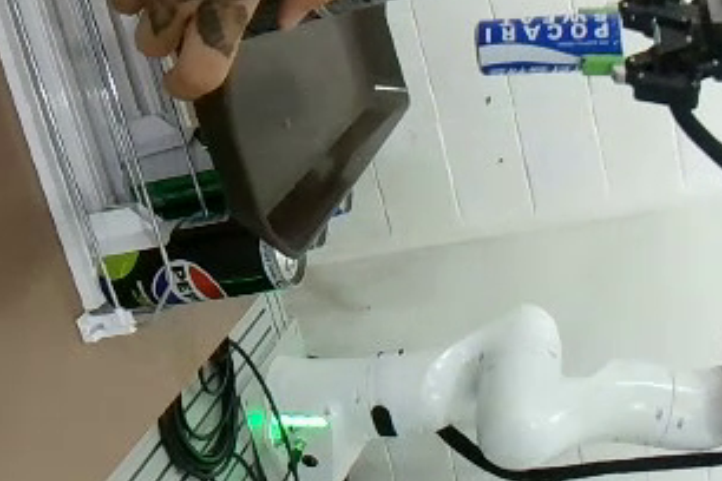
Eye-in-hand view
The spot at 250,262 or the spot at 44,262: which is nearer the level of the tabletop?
the spot at 44,262
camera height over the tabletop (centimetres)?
35.7 centimetres
